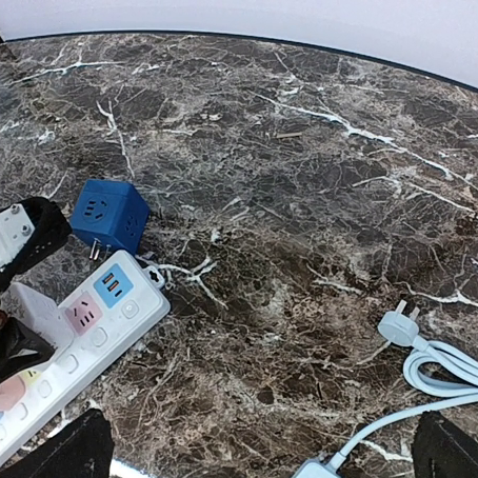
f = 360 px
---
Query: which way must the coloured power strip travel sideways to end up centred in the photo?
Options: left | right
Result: right
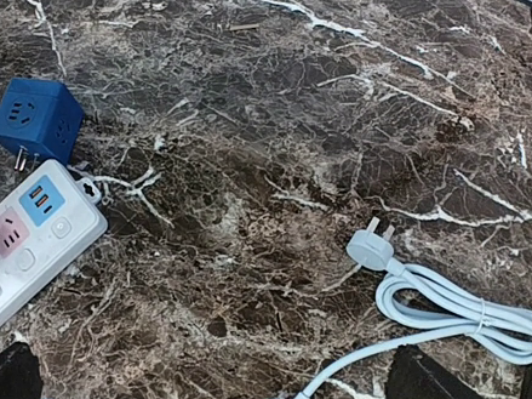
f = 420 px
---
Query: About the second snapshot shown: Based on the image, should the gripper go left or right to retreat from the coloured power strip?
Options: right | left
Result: right
